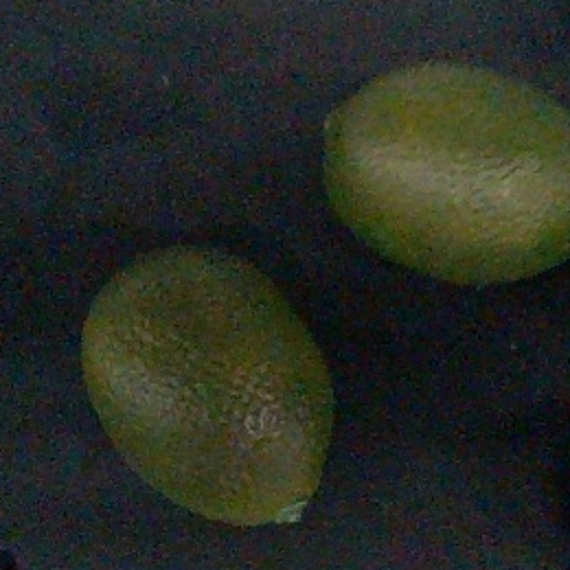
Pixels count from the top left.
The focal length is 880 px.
Find the depth of the avocado. Use m.

The camera is 0.23 m from the avocado.

More than 0.04 m wide: is that true of the avocado? Answer yes or no.

Yes.

From end to end, how long is the avocado (m)?

It comes to about 0.09 m.

